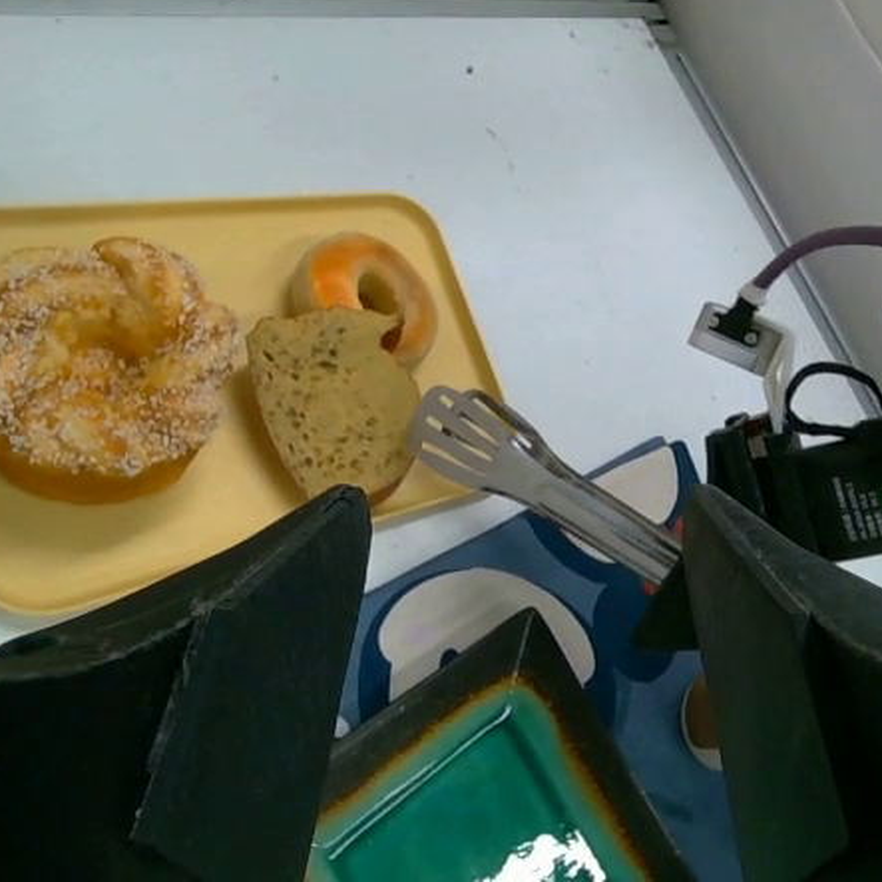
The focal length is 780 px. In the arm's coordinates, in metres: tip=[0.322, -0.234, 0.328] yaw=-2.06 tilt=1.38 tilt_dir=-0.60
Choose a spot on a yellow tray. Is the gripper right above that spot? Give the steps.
Yellow tray: pixel (231, 229)
Where the gripper would land: (244, 690)
Error right in the picture ≈ -0.053 m
Error up in the picture ≈ 0.269 m
Picture right, in the arm's axes = (cos(yaw), sin(yaw)) = (cos(-2.06), sin(-2.06)) = (-0.470, -0.883)
Picture up, in the arm's axes = (-sin(yaw), cos(yaw)) = (0.883, -0.470)
Move = error right × picture right + error up × picture up = -0.053 × (-0.470, -0.883) + 0.269 × (0.883, -0.470) = (0.262, -0.080) m
New position = tip + move = (0.322, -0.234) + (0.262, -0.080) = (0.584, -0.314) m
Length of the move = √(0.262² + (-0.080)²) = 0.274 m
Lined up (within 0.02 m)? 0.274 ≥ 0.02, so no
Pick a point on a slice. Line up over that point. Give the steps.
Slice: pixel (335, 405)
Where the gripper would land: (244, 690)
Error right in the picture ≈ 0.018 m
Error up in the picture ≈ 0.148 m
Picture right, in the arm's axes = (cos(yaw), sin(yaw)) = (cos(-2.06), sin(-2.06)) = (-0.470, -0.883)
Picture up, in the arm's axes = (-sin(yaw), cos(yaw)) = (0.883, -0.470)
Move = error right × picture right + error up × picture up = 0.018 × (-0.470, -0.883) + 0.148 × (0.883, -0.470) = (0.122, -0.085) m
New position = tip + move = (0.322, -0.234) + (0.122, -0.085) = (0.444, -0.319) m
Length of the move = √(0.122² + (-0.085)²) = 0.149 m
Lined up to begin with (within 0.02 m)? 0.149 ≥ 0.02, so no
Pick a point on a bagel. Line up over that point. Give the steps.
Bagel: pixel (361, 291)
Where the gripper would land: (244, 690)
Error right in the picture ≈ 0.026 m
Error up in the picture ≈ 0.234 m
Picture right, in the arm's axes = (cos(yaw), sin(yaw)) = (cos(-2.06), sin(-2.06)) = (-0.470, -0.883)
Picture up, in the arm's axes = (-sin(yaw), cos(yaw)) = (0.883, -0.470)
Move = error right × picture right + error up × picture up = 0.026 × (-0.470, -0.883) + 0.234 × (0.883, -0.470) = (0.194, -0.133) m
New position = tip + move = (0.322, -0.234) + (0.194, -0.133) = (0.516, -0.367) m
Length of the move = √(0.194² + (-0.133)²) = 0.235 m
Lined up to begin with (within 0.02 m)? 0.235 ≥ 0.02, so no
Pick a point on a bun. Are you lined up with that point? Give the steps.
Bun: pixel (92, 369)
Where the gripper would land: (244, 690)
Error right in the picture ≈ -0.098 m
Error up in the picture ≈ 0.125 m
Picture right, in the arm's axes = (cos(yaw), sin(yaw)) = (cos(-2.06), sin(-2.06)) = (-0.470, -0.883)
Picture up, in the arm's axes = (-sin(yaw), cos(yaw)) = (0.883, -0.470)
Move = error right × picture right + error up × picture up = -0.098 × (-0.470, -0.883) + 0.125 × (0.883, -0.470) = (0.156, 0.028) m
New position = tip + move = (0.322, -0.234) + (0.156, 0.028) = (0.478, -0.206) m
Length of the move = √(0.156² + 0.028²) = 0.158 m
Lined up (within 0.02 m)? 0.158 ≥ 0.02, so no
